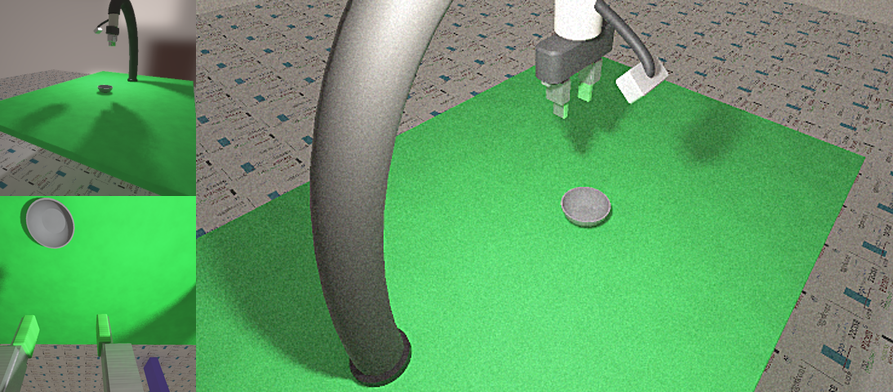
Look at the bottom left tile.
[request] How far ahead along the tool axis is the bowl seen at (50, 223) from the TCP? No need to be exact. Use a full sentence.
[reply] In the gripper's forward direction, the gap from the tips to the bowl seen at (50, 223) measures 12 inches.
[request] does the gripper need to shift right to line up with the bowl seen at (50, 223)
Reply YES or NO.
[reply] NO.
